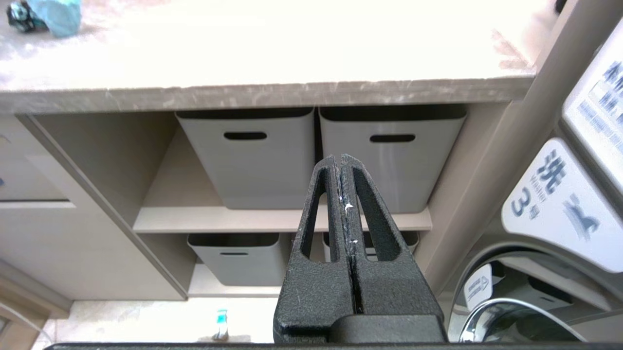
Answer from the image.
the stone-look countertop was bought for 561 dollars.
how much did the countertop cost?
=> 561 dollars
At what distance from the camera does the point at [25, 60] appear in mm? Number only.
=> 456
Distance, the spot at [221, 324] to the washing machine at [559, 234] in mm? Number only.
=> 991
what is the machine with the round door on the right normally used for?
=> washing clothes
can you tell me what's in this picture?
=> a black gripper is pointed at a counter with grey bins on the shelves under it, next to a front-loading washing machine on the right.
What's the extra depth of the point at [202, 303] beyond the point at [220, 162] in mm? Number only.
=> 439
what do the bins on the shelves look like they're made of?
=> they look like they're made of plastic.
